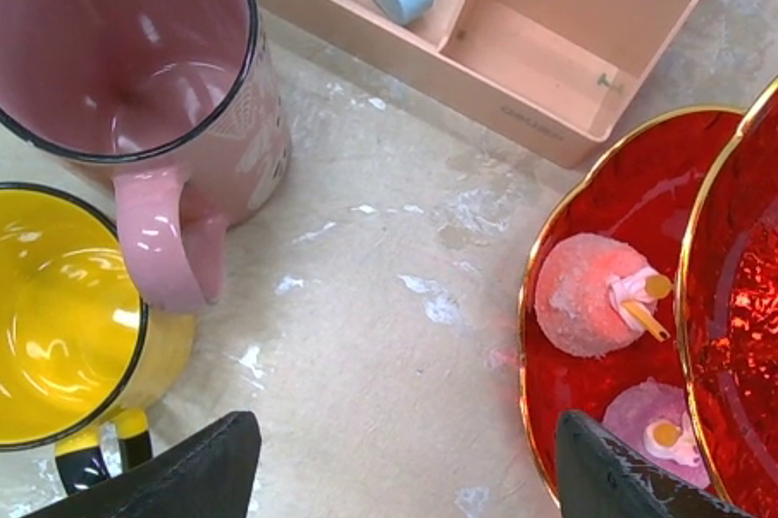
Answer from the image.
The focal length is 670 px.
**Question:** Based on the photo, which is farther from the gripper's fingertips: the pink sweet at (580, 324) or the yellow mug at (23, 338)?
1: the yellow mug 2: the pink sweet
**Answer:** 1

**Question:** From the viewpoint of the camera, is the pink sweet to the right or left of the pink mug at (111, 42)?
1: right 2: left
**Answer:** 1

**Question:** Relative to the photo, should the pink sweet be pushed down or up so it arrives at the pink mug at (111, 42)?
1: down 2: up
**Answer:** 2

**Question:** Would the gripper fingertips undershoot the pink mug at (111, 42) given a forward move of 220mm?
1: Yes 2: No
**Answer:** 2

